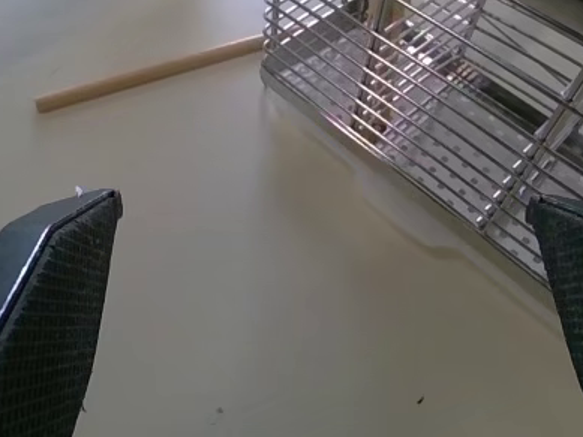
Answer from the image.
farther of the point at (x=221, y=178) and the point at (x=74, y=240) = the point at (x=221, y=178)
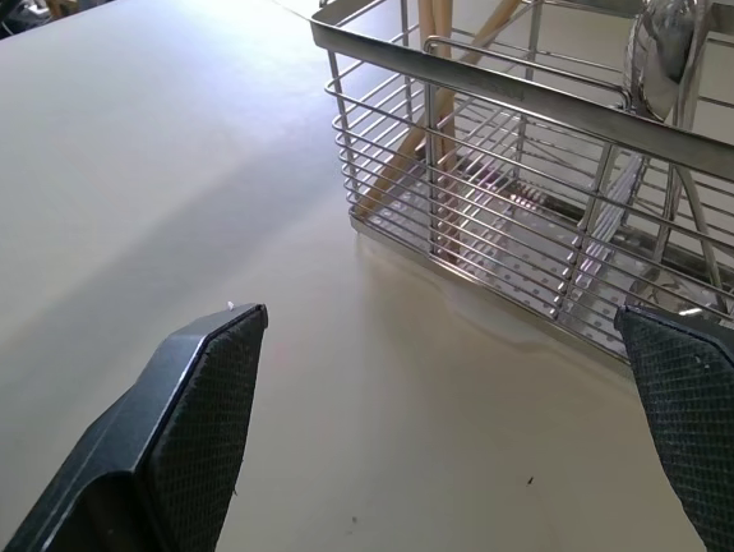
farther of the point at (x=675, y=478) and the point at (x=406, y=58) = the point at (x=406, y=58)
